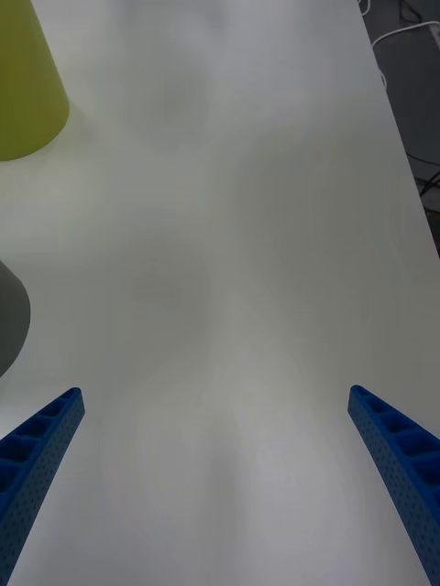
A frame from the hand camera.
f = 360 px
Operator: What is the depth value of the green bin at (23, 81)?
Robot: 399 mm
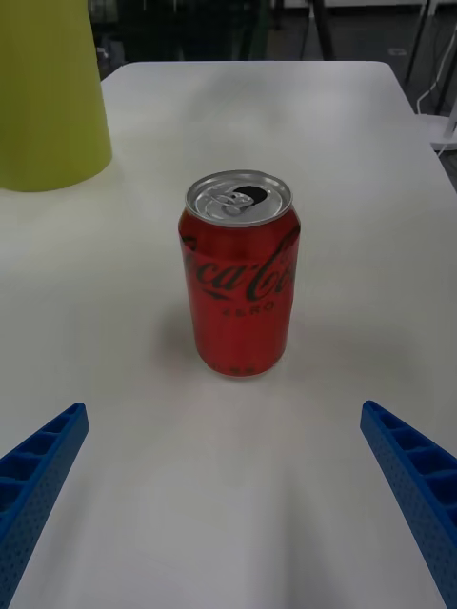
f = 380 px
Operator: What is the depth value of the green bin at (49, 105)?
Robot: 399 mm
